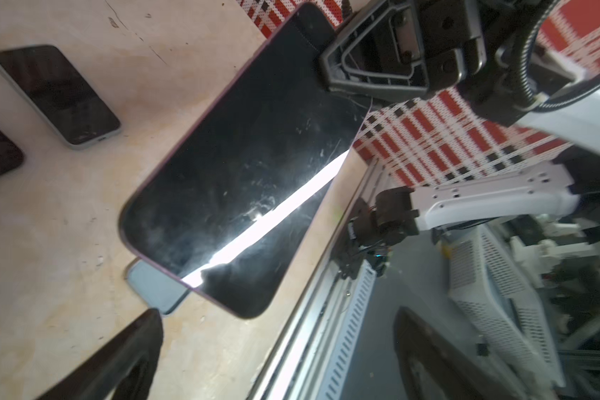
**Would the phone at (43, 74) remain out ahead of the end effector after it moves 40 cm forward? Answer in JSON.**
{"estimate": false}

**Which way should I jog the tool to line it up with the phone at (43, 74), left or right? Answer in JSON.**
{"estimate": "left"}

